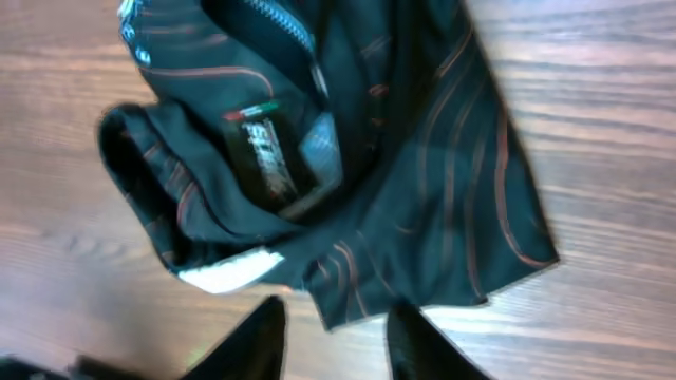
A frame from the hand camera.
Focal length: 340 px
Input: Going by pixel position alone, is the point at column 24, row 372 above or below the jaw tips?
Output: below
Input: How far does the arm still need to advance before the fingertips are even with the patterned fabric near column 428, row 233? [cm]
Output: approx. 9.6 cm
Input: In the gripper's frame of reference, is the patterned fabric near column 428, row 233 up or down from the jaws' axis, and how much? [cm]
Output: down by 3.4 cm
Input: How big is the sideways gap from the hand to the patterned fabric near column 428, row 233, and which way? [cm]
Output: right by 5.3 cm
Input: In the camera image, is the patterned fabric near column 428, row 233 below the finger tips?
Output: no
